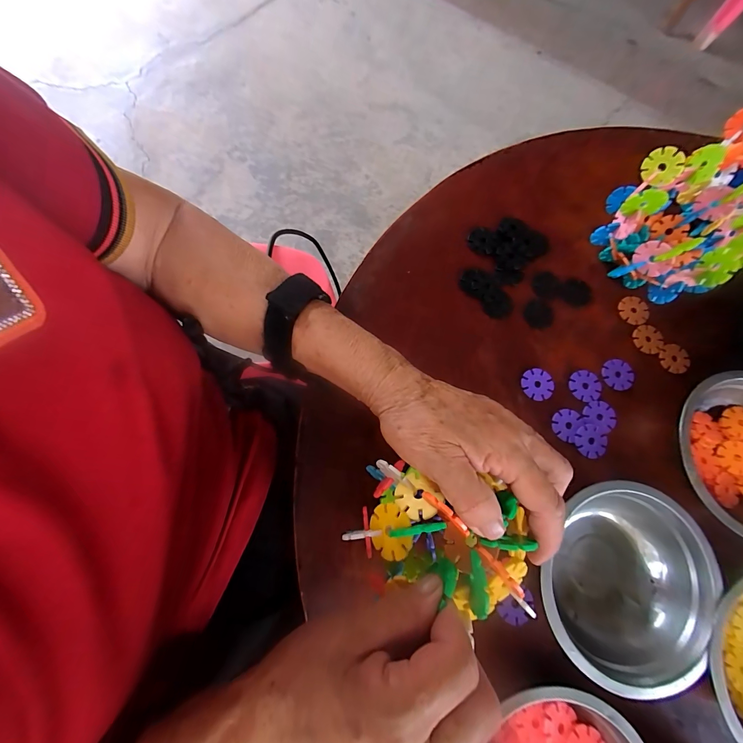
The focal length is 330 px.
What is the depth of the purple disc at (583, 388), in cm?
33.3
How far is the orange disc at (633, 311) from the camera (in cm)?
35.8
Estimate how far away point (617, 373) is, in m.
0.339
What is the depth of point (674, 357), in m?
0.347
